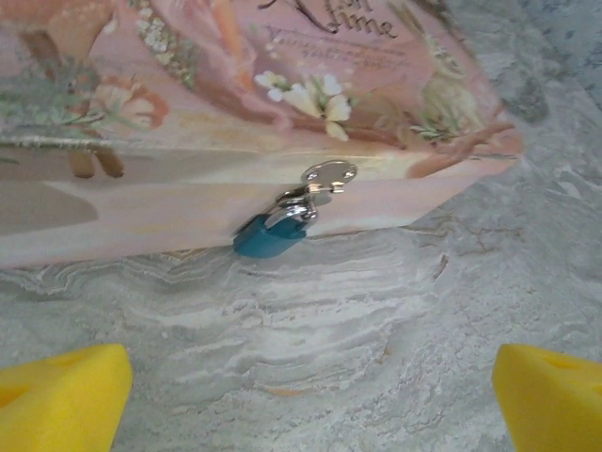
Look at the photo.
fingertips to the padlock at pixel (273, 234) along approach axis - 7 centimetres
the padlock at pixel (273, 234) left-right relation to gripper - left
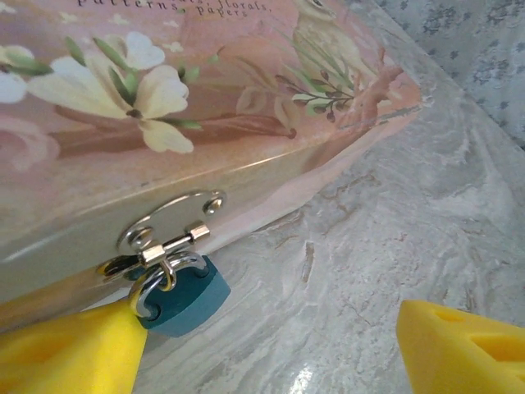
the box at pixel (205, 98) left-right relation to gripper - left
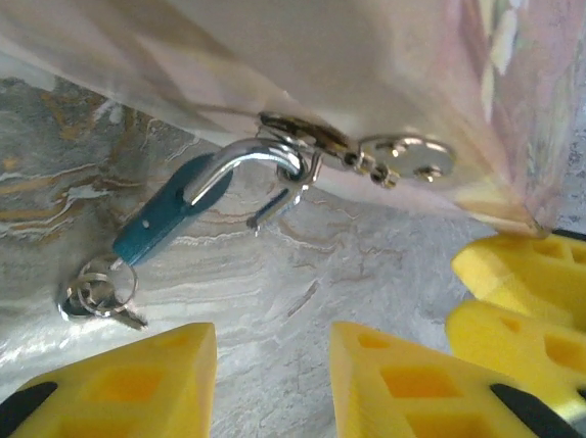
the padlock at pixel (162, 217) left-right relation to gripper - left
